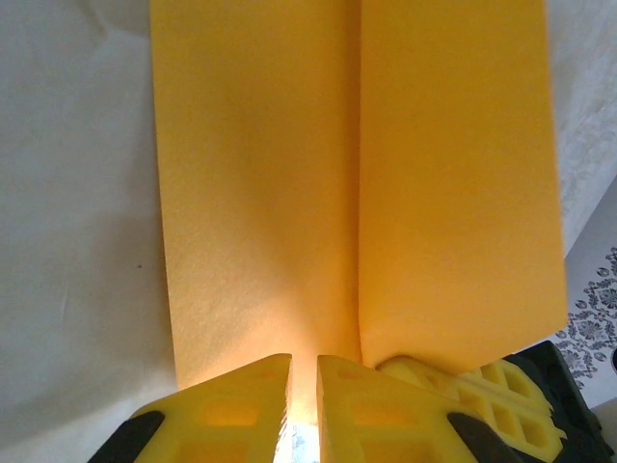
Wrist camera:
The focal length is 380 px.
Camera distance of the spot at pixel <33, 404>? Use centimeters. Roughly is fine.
around 7 cm
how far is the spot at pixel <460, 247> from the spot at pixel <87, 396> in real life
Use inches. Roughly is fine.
around 4 in
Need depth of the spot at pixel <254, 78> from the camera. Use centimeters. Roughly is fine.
around 7 cm
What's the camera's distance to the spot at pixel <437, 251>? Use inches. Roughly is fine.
around 4 in
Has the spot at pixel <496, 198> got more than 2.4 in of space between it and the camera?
yes
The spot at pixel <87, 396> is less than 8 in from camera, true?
yes
